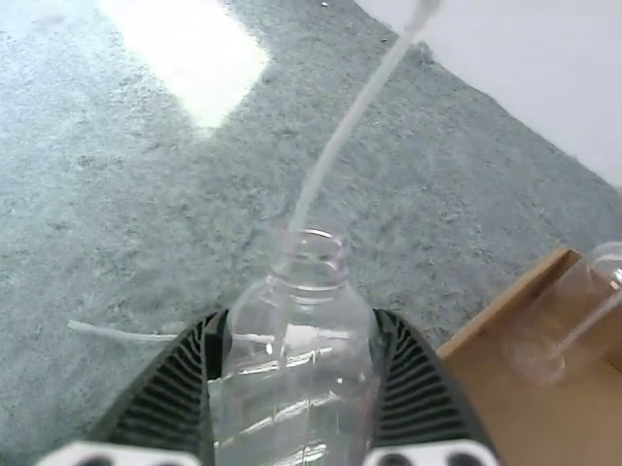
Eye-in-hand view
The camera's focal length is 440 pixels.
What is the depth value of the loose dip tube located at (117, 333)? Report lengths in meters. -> 0.244 m from the camera.
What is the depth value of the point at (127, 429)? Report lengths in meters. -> 0.080 m from the camera.
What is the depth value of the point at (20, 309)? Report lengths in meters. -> 0.243 m from the camera.
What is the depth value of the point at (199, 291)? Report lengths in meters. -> 0.267 m from the camera.
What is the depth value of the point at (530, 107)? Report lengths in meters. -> 0.488 m from the camera.
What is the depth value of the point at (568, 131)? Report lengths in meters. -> 0.476 m from the camera.
